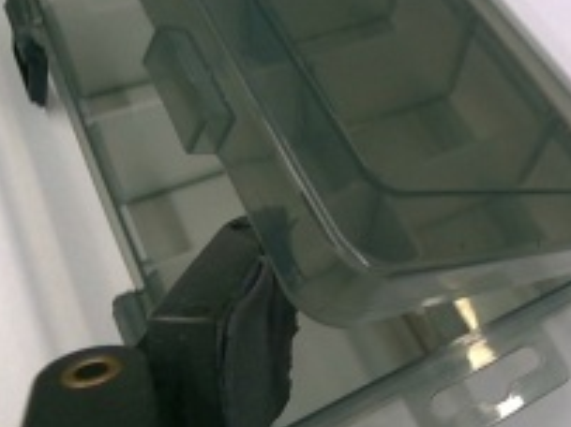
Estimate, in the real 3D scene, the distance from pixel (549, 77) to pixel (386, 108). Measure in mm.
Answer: 62
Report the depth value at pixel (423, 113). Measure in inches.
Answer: 8.8
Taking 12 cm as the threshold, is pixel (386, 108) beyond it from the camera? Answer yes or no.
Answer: yes
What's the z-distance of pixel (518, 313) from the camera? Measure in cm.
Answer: 14.6
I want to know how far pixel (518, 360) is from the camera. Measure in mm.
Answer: 148
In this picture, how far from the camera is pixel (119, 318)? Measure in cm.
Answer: 15.3
